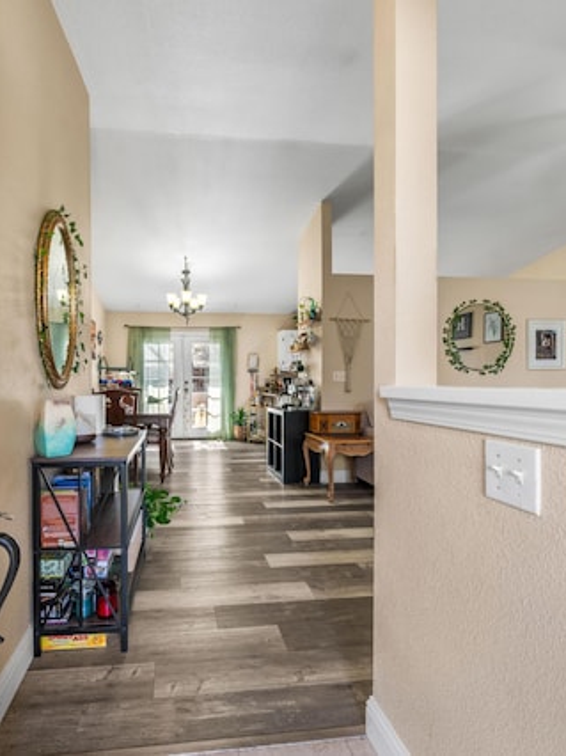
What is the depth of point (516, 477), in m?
0.742
